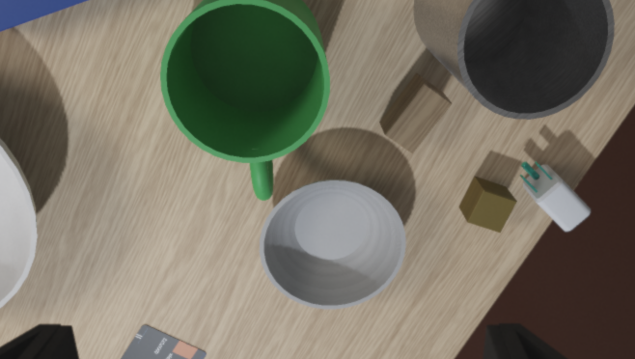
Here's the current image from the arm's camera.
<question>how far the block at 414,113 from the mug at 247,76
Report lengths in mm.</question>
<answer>107 mm</answer>
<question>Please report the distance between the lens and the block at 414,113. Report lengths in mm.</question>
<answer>388 mm</answer>
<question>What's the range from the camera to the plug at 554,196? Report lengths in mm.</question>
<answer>407 mm</answer>
